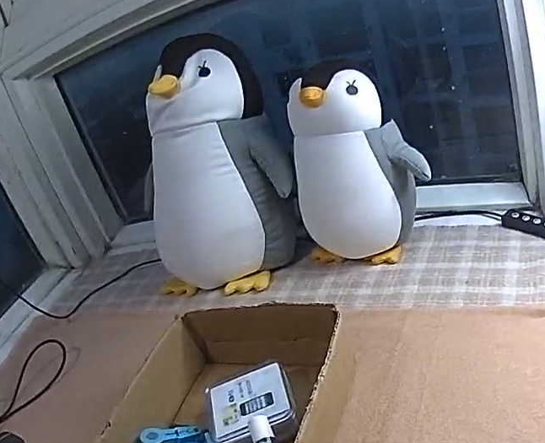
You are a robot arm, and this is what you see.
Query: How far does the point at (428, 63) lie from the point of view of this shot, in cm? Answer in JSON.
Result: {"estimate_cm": 54.7}
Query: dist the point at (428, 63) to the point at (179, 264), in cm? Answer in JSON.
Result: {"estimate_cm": 36.8}
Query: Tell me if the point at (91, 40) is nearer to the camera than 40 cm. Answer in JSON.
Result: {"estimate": false}
